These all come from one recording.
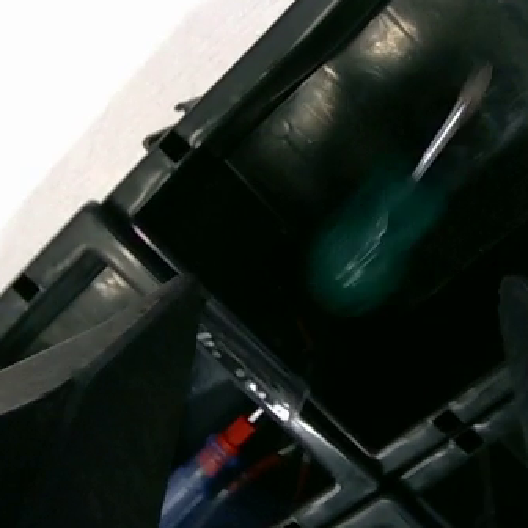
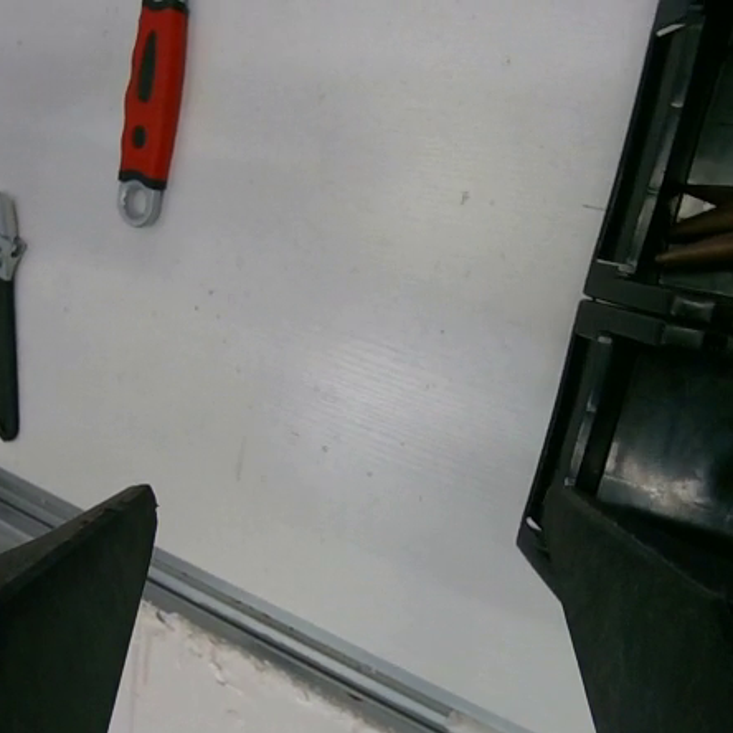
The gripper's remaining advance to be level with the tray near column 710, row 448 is 9.2 centimeters.
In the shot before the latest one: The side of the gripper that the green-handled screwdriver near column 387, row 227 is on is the right.
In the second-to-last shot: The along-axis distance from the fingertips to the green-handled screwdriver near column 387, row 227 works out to 5.7 centimeters.
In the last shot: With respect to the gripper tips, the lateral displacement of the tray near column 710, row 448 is 16.0 centimeters to the right.
